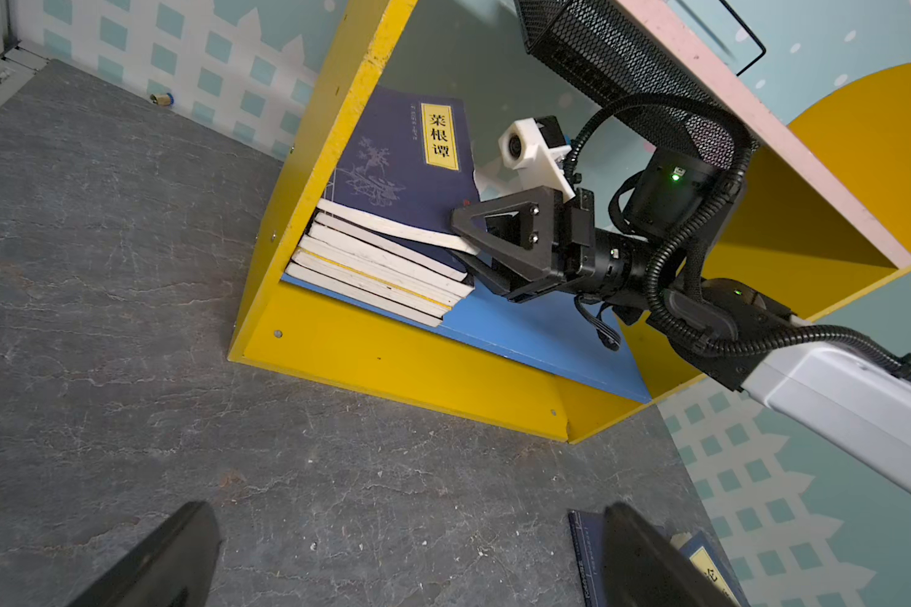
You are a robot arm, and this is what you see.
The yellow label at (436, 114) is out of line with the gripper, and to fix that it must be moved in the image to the left.
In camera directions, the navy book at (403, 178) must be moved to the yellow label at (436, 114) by 0.032m to the right, 0.079m up and 0.074m forward.
